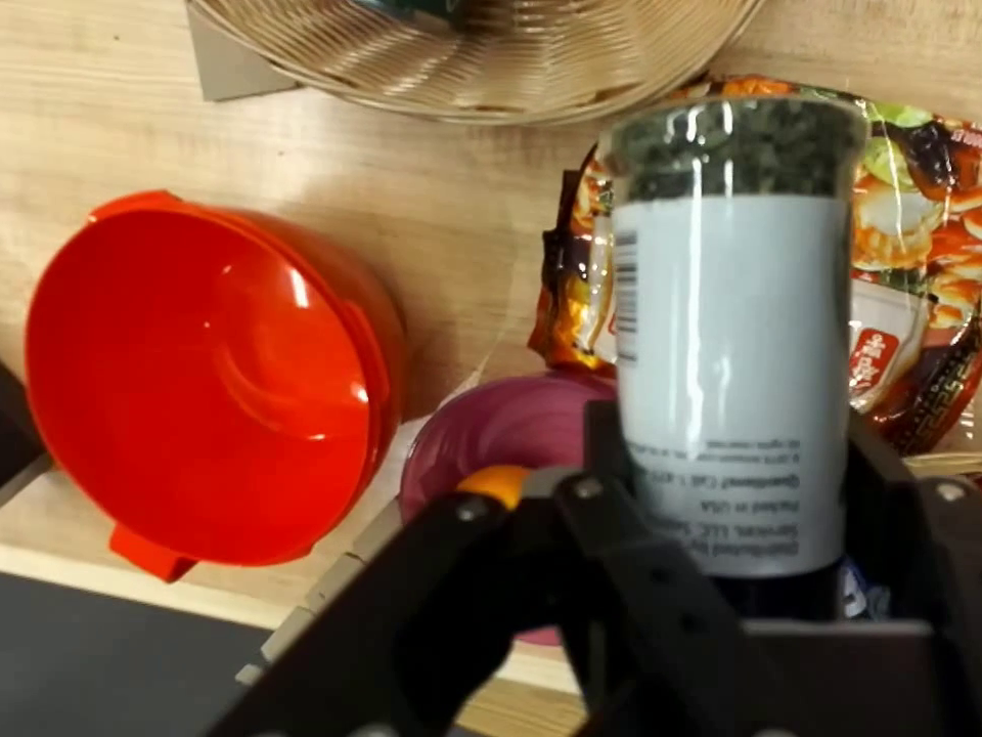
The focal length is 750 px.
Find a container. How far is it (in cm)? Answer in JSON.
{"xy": [216, 336], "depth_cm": 34.4}
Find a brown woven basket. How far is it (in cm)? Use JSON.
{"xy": [552, 59], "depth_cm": 27.3}
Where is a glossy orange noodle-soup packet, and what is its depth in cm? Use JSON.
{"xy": [943, 165], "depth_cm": 25.2}
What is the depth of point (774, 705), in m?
0.072
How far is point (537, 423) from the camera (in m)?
0.336
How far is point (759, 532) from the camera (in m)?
0.132
